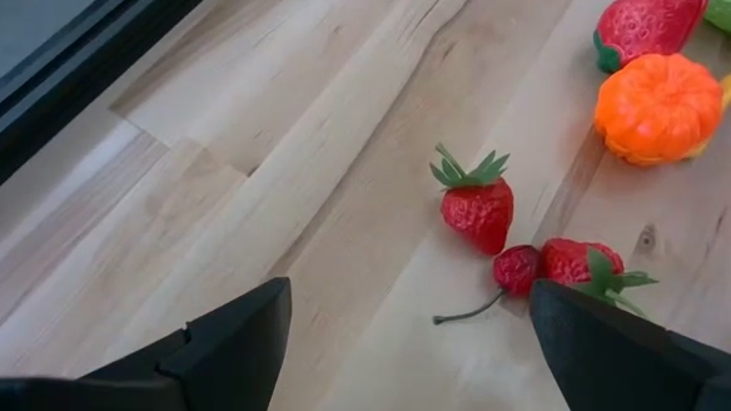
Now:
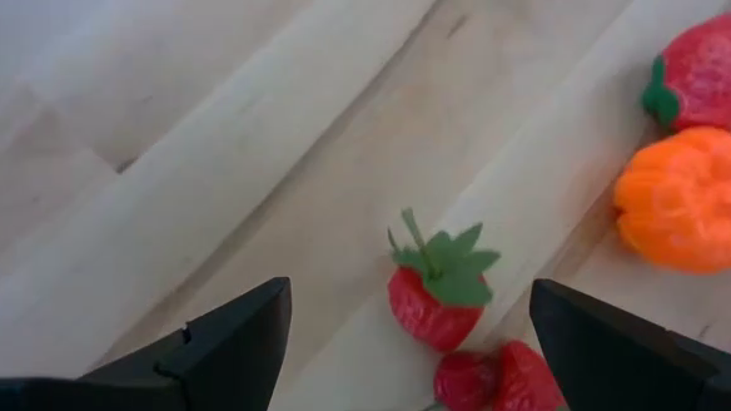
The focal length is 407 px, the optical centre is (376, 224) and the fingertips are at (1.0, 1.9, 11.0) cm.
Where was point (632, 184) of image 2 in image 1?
[602, 106]
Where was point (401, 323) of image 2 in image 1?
[455, 226]
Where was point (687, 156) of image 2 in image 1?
[629, 73]
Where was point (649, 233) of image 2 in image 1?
[625, 132]
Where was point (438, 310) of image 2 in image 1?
[477, 196]
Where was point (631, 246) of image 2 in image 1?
[621, 153]
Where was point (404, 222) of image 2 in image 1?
[439, 152]
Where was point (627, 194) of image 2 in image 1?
[602, 116]
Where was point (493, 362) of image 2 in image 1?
[537, 253]
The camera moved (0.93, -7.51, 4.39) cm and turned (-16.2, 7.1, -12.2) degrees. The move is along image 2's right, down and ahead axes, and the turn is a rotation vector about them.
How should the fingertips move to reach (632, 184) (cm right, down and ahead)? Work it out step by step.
In image 1: (602, 106)
Lens distortion: small
Corrected for the turn = (602, 106) rotated by (16.2, -7.1, 12.2) degrees = (593, 31)
Disparity in y = 31 − 184 = -153 px
Pixels from centre = 31 − 224 = -193 px
Depth = (focal length × move down − pixels from centre × move ahead) / disparity = (407 × (-7.51) − (-193) × 4.39) / (-153) = (-3056.57 − (-847.27)) / (-153) = -2209.3 / (-153) = 14.4 cm
Right of the camera = (x − centre x) × depth / focal length = (632 − 376) × 14.4 / 407 = 9.1 cm
Down from the camera = (y − centre y) × depth / focal length = (184 − 224) × 14.4 / 407 = -1.4 cm
Offset = (right, down, depth) − fingertips = (9.1, -1.4, 14.4) − (1.0, 1.9, 11.0) = (8.1, -3.3, 3.4) cm
Between the fingers? no
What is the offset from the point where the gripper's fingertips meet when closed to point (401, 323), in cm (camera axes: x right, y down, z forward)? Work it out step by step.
In image 1: (455, 226)
Lens distortion: small
Corrected for the turn = (455, 226) rotated by (16.2, -7.1, 12.2) degrees = (416, 122)
Disparity in y = 122 − 323 = -201 px
Pixels from centre = 122 − 224 = -102 px
Depth = (focal length × move down − pixels from centre × move ahead) / disparity = (407 × (-7.51) − (-102) × 4.39) / (-201) = (-3056.57 − (-447.78)) / (-201) = -2608.79 / (-201) = 13.0 cm
Right of the camera = (x − centre x) × depth / focal length = (401 − 376) × 13.0 / 407 = 0.8 cm
Down from the camera = (y − centre y) × depth / focal length = (323 − 224) × 13.0 / 407 = 3.2 cm
Offset = (right, down, depth) − fingertips = (0.8, 3.2, 13.0) − (1.0, 1.9, 11.0) = (-0.2, 1.3, 2.0) cm
Between the fingers? no
